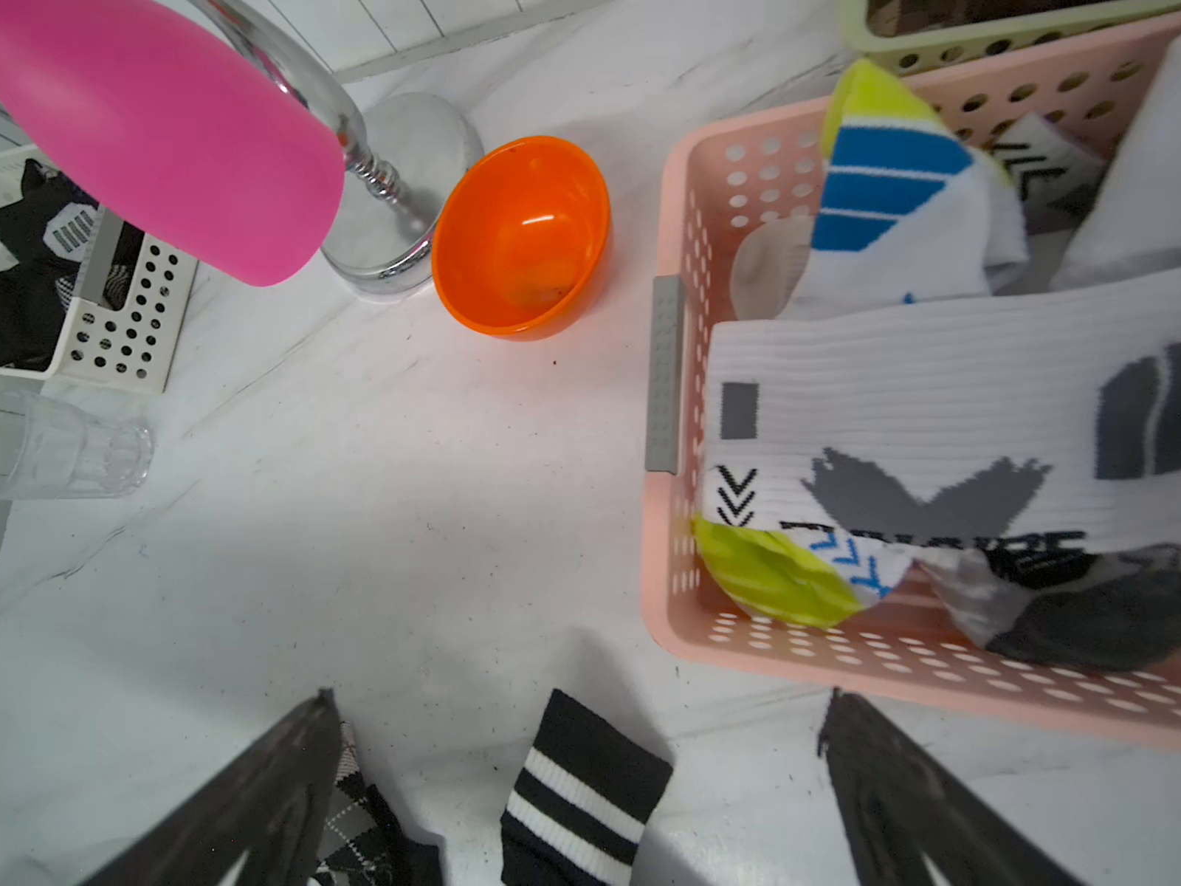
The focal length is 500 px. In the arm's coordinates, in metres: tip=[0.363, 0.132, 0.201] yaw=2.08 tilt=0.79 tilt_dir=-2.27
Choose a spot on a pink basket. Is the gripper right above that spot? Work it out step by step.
Pink basket: pixel (1097, 84)
Spot straight below the gripper: (670, 657)
Gap right in the image: about 0.163 m
Gap up in the image: about 0.190 m
Image right, in the arm's axes = (cos(yaw), sin(yaw)) = (cos(2.08), sin(2.08)) = (-0.487, 0.873)
Image up, in the arm's axes = (-sin(yaw), cos(yaw)) = (-0.873, -0.487)
Move = gap right * image right + gap up * image up = 0.163 * (-0.487, 0.873) + 0.190 * (-0.873, -0.487) = (-0.245, 0.050) m
Target = tip + move = (0.363, 0.132) + (-0.245, 0.050) = (0.118, 0.182) m
Distance to move = sqrt((-0.245)^2 + 0.050^2) = 0.250 m
Lined up (within 0.02 m)? 0.250 >= 0.02, so no
